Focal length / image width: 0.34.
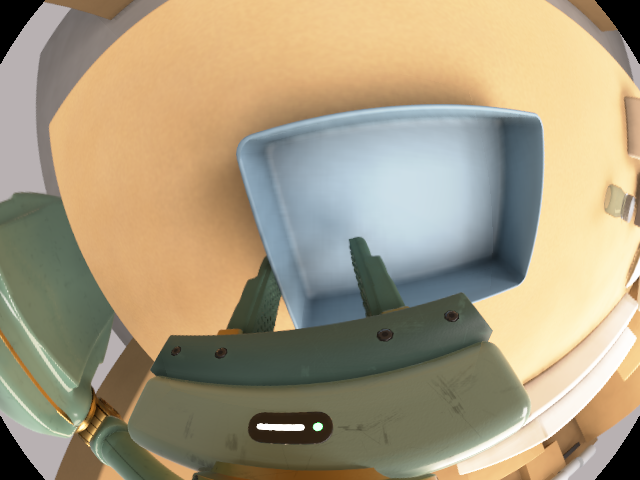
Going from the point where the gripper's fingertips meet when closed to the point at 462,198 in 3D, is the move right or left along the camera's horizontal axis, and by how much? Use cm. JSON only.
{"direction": "right", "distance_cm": 11.9}

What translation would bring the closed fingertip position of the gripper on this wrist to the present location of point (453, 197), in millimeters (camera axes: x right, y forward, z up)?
(110, -1, 47)

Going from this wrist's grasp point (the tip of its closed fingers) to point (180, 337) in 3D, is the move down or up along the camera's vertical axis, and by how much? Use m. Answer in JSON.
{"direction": "down", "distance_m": 0.025}

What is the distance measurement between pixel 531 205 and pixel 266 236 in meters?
0.195

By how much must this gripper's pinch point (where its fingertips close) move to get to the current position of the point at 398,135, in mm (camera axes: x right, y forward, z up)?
(58, -17, 85)

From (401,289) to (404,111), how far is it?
0.138 metres

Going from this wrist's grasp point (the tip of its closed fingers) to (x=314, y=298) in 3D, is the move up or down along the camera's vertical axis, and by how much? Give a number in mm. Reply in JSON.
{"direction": "down", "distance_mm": 39}

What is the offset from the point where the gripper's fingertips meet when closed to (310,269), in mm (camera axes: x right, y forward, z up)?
(-5, 29, -12)

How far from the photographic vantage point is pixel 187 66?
0.380ft

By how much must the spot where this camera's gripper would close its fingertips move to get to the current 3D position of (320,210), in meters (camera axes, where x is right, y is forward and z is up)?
(0.003, 0.007, 0.034)

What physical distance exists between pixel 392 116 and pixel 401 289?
0.440ft

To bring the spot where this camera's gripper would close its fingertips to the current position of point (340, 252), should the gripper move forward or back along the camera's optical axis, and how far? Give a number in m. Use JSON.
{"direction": "forward", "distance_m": 0.021}

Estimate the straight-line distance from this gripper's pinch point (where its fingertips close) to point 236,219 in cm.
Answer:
7.5

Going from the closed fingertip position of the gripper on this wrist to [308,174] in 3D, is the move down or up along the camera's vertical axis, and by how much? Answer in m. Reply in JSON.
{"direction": "up", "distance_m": 0.058}

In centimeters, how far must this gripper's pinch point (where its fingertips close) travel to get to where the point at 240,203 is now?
7.5

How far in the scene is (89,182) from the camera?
0.153m

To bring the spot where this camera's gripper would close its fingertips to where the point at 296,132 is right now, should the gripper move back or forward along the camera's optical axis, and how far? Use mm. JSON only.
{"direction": "back", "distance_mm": 32}

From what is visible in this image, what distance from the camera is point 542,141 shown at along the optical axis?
8.4cm

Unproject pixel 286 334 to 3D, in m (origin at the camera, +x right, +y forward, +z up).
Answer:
(-0.010, 0.063, -0.029)

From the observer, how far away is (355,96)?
0.430 feet
